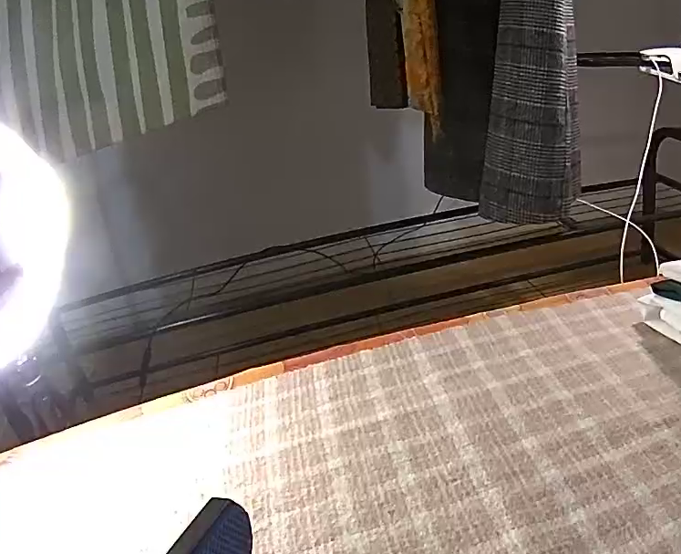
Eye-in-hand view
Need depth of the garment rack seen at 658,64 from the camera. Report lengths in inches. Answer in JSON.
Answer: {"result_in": 32.6}
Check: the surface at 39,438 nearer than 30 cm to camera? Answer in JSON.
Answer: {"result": false}
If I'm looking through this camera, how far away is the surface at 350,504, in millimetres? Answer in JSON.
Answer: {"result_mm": 368}
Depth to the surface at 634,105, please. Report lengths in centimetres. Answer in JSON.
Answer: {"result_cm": 149.7}
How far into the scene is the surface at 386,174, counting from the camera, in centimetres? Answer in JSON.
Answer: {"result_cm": 150.4}
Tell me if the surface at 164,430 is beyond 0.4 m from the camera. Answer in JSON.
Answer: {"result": true}
